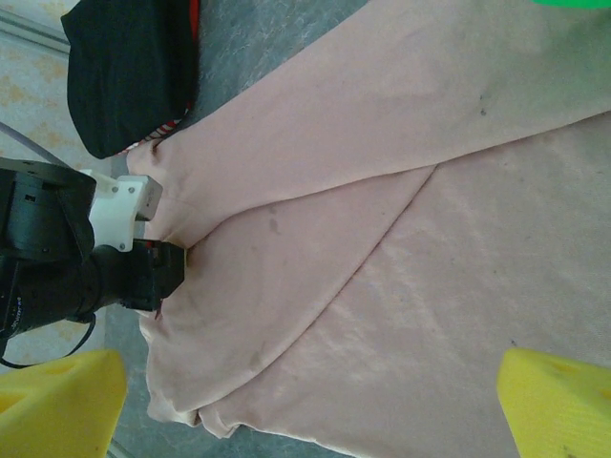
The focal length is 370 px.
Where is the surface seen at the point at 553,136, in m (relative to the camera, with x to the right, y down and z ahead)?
(0.123, -0.045, 0.187)

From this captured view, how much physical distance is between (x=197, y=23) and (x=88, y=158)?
0.431 metres

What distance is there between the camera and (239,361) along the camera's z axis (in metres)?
0.358

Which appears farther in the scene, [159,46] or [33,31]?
[33,31]

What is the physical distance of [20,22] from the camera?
67.3cm

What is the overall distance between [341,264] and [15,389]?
0.731 ft

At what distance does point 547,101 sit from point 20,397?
0.234 metres

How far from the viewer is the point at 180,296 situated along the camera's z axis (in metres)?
0.451

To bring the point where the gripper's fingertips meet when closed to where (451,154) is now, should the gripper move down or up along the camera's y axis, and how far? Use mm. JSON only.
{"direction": "up", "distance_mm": 78}

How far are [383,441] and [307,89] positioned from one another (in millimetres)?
274

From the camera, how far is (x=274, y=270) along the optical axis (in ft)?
1.092

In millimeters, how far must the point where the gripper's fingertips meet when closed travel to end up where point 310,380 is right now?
216

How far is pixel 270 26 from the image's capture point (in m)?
0.366

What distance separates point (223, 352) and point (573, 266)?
313mm

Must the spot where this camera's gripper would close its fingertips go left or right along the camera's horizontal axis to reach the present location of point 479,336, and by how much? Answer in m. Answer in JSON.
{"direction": "right", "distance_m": 0.094}

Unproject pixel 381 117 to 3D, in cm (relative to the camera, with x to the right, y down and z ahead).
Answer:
(5.1, -7.6, 26.3)

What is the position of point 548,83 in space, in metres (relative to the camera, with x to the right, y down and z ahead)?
(0.123, -0.073, 0.190)

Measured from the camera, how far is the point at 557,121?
186 mm

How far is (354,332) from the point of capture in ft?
0.872

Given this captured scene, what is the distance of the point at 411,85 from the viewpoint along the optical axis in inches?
9.72

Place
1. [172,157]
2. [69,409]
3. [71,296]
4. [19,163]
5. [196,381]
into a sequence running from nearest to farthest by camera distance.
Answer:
[69,409]
[19,163]
[71,296]
[196,381]
[172,157]

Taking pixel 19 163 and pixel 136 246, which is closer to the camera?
pixel 19 163

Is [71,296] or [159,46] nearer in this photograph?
[71,296]

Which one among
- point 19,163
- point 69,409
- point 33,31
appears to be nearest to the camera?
point 69,409

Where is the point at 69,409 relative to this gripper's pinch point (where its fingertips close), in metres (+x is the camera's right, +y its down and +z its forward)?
(-0.048, 0.001, -0.020)

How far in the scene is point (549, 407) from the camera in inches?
2.95

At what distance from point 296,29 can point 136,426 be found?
0.555m
